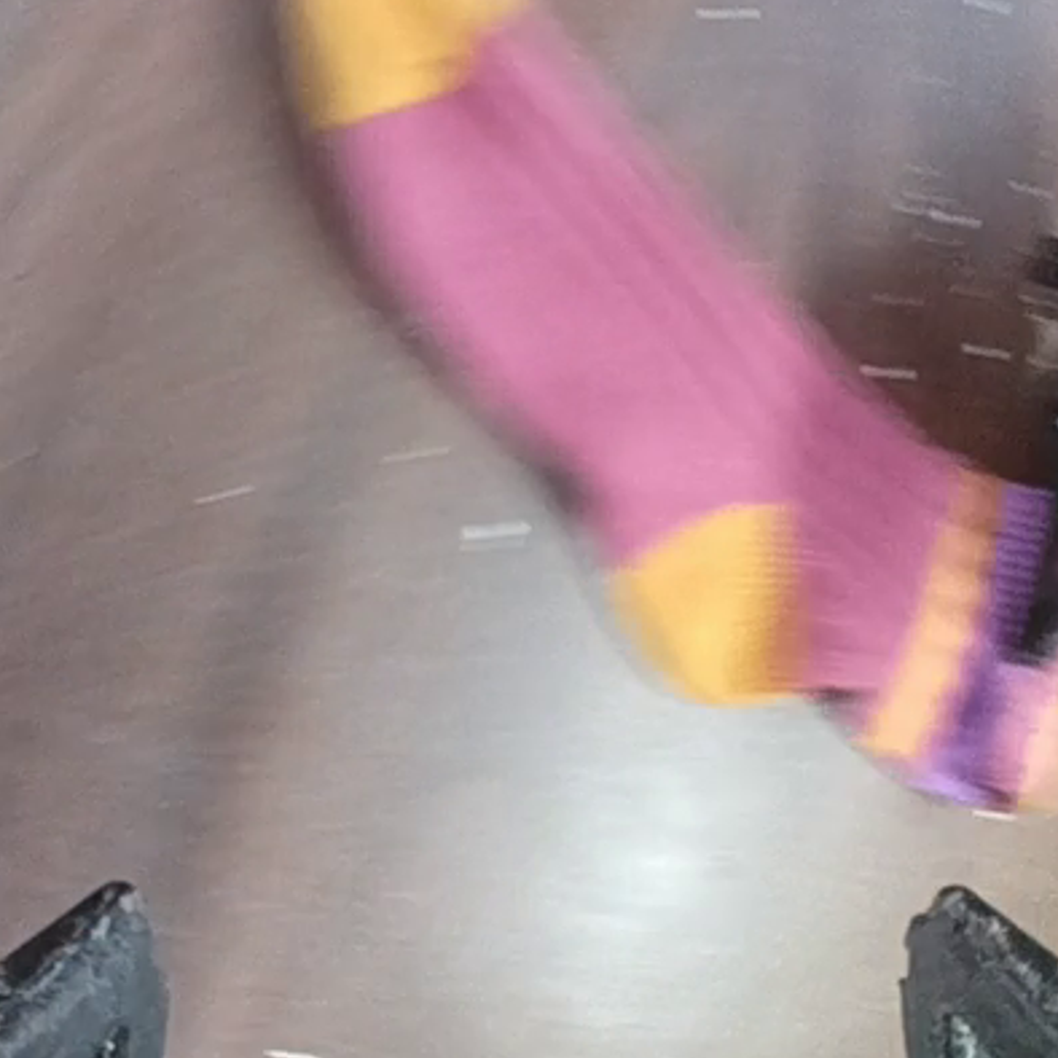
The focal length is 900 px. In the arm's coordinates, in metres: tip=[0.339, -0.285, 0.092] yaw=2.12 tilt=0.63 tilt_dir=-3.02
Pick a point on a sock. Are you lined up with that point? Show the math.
Sock: pixel (790, 549)
Spot straight below the gripper: (409, 801)
Offset right in the image ≈ 0.088 m
Offset up in the image ≈ 0.054 m
Image right, in the arm's axes = (cos(yaw), sin(yaw)) = (cos(2.12), sin(2.12)) = (-0.522, 0.853)
Image up, in the arm's axes = (-sin(yaw), cos(yaw)) = (-0.853, -0.522)
Move = offset right × image right + offset up × image up = 0.088 × (-0.522, 0.853) + 0.054 × (-0.853, -0.522) = (-0.092, 0.047) m
New position = tip + move = (0.339, -0.285) + (-0.092, 0.047) = (0.247, -0.238) m
Length of the move = √((-0.092)² + 0.047²) = 0.103 m
Lined up (within 0.02 m)? 0.103 ≥ 0.02, so no
